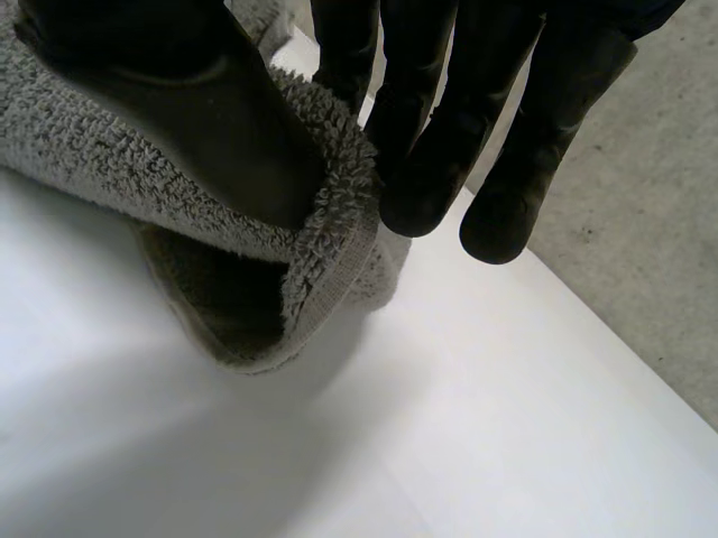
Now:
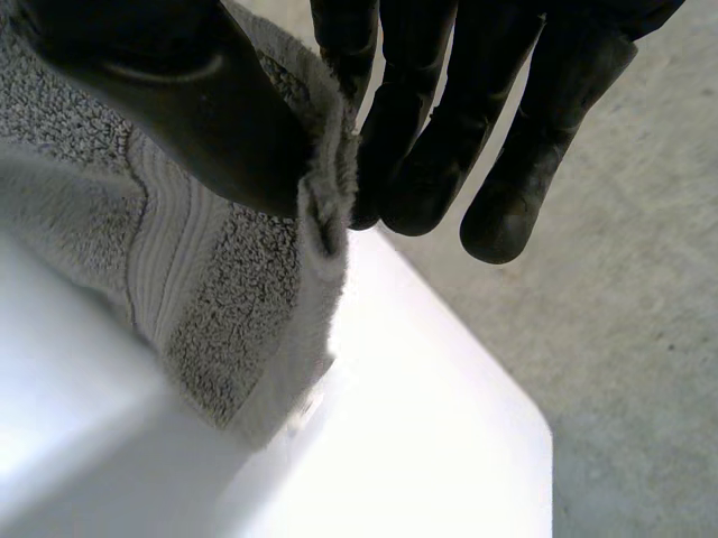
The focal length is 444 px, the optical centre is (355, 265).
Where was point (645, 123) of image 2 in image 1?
out of view
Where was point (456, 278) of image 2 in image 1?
[662, 334]
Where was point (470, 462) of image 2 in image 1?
out of view
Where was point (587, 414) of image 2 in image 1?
out of view
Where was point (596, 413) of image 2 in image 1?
out of view
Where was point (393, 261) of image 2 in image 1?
[582, 311]
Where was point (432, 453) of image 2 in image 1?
out of view
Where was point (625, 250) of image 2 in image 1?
out of view
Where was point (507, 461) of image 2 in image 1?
out of view
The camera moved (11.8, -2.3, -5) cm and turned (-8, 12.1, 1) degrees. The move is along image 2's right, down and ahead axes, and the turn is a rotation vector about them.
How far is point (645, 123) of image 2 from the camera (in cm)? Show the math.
Match in image 1: out of view, so can't triangulate
Depth ≈ 57.4 cm
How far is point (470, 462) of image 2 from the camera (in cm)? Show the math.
Match in image 1: out of view, so can't triangulate
Depth ≈ 48.8 cm
